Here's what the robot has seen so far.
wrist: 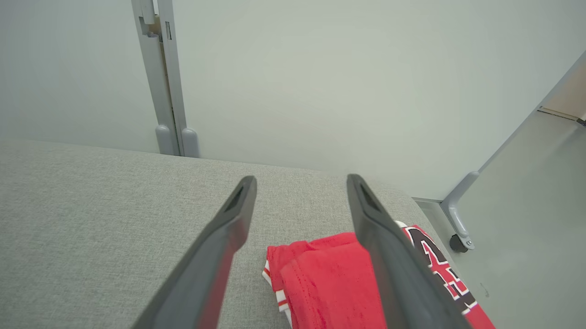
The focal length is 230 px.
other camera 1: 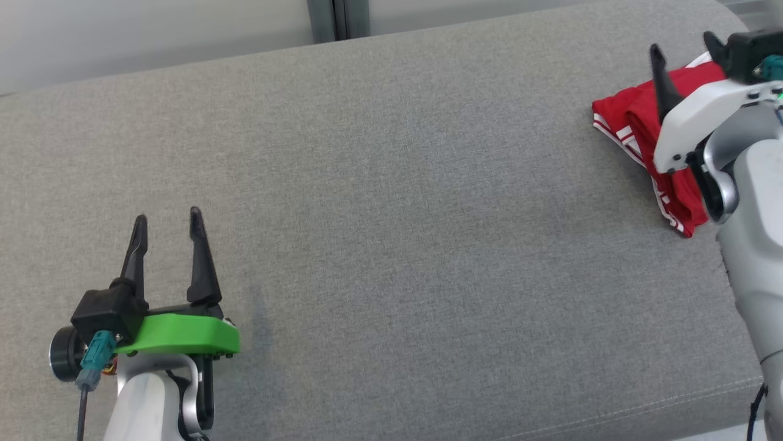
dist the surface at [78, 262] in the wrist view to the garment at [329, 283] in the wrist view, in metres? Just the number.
0.243

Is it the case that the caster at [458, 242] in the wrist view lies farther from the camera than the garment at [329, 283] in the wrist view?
Yes.

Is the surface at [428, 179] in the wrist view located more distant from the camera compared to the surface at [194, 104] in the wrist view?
Yes.

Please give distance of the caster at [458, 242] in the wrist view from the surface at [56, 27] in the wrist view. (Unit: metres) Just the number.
1.380

